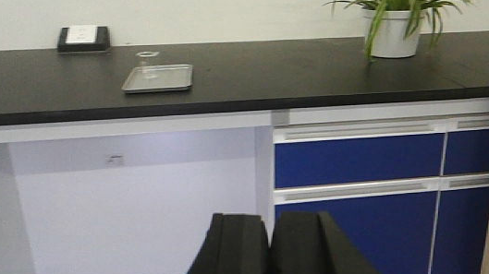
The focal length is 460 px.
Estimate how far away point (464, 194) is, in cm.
109.8
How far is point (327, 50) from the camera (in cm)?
142.9
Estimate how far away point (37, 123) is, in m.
0.895
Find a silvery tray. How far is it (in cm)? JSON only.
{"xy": [152, 78], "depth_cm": 109.3}
